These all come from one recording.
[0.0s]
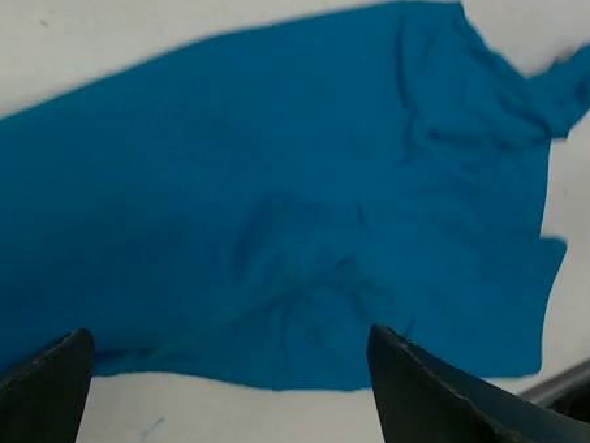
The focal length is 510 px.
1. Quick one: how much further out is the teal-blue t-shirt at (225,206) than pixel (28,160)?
~5.5 cm.
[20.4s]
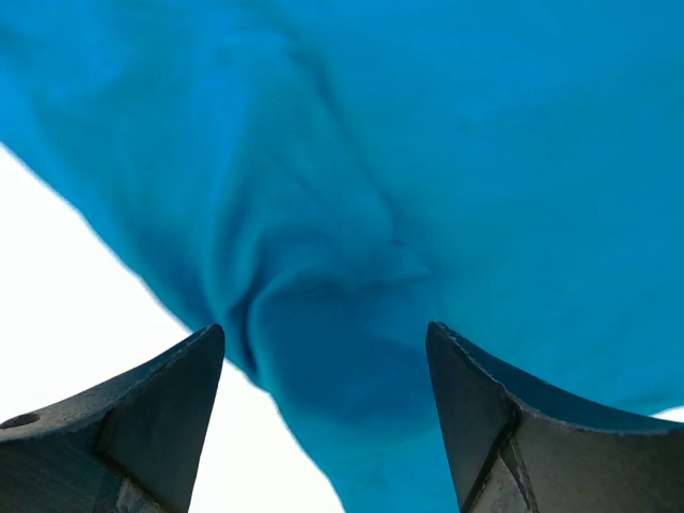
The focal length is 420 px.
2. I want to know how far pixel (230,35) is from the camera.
~18.0 cm.
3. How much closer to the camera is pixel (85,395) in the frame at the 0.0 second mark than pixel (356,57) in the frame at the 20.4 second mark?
4.9 cm.
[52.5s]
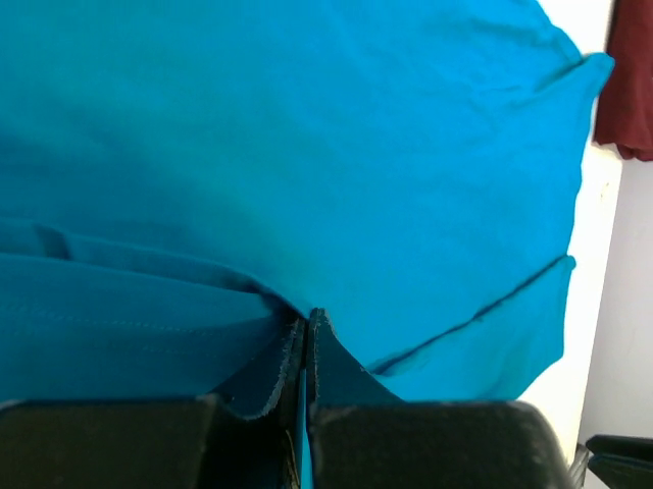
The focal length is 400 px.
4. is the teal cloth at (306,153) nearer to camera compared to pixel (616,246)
Yep.
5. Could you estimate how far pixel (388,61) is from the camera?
~18.9 cm.
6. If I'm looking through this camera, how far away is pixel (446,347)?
~26.6 cm.
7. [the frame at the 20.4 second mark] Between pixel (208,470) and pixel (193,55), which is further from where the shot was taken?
Pixel (208,470).
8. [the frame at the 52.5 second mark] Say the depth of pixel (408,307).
~23.1 cm.
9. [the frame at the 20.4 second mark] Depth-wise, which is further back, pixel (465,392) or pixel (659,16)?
Pixel (659,16).
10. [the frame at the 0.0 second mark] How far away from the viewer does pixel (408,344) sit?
~12.7 cm.
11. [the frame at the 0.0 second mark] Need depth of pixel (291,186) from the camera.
~30.5 cm.
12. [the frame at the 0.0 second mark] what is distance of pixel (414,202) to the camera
~36.7 cm.
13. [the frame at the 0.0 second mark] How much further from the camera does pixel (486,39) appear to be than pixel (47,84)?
~17.5 cm.
